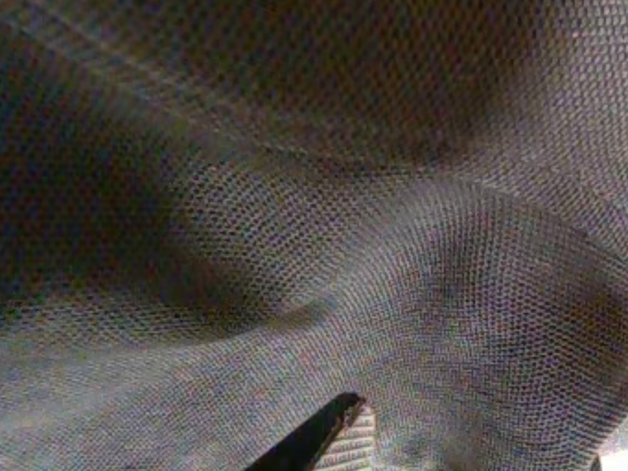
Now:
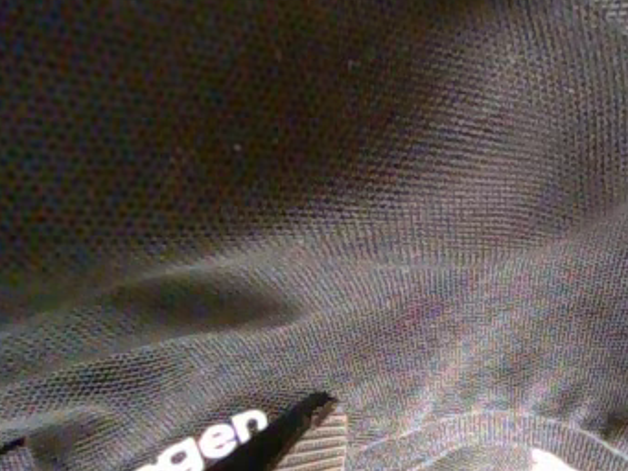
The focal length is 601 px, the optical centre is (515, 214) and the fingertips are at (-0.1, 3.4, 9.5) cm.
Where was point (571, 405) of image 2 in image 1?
[417, 456]
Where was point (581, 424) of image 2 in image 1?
out of view
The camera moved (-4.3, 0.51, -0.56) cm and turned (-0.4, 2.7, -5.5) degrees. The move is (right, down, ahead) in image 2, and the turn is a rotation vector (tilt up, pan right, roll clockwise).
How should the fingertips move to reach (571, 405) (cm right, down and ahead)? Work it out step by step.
Match in image 1: (417, 456)
Lens distortion: small
With the camera's turn undone = (417, 456) rotated by (0.4, -2.7, 5.5) degrees = (365, 442)
Parallax in x = 365 − 571 = -206 px
Pixels from centre = 365 − 515 = -150 px
Depth = (focal length × move right − pixels from centre × move ahead) ÷ parallax = (601 × (-4.3) − (-150) × (-0.56)) ÷ (-206) = (-2584.3 − 84) ÷ (-206) = -2668.3 ÷ (-206) = 13.0 cm
Right of the camera = (x − centre x) × depth ÷ focal length = (571 − 515) × 13.0 ÷ 601 = 1.2 cm
Down from the camera = (y − centre y) × depth ÷ focal length = (405 − 214) × 13.0 ÷ 601 = 4.1 cm
Offset = (right, down, depth) − fingertips = (1.2, 4.1, 13.0) − (-0.1, 3.4, 9.5) = (1.3, 0.7, 3.5) cm
Between the fingers? no
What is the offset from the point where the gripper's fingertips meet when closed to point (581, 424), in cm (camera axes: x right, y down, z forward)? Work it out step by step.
Match in image 1: out of view, so can't triangulate
Depth ≈ 13.0 cm
Right of the camera = (x − centre x) × depth ÷ focal length = (581 − 515) × 13.0 ÷ 601 = 1.4 cm
Down from the camera = (y − centre y) × depth ÷ focal length = (424 − 214) × 13.0 ÷ 601 = 4.5 cm
Offset = (right, down, depth) − fingertips = (1.4, 4.5, 13.0) − (-0.1, 3.4, 9.5) = (1.5, 1.1, 3.5) cm
Between the fingers? no
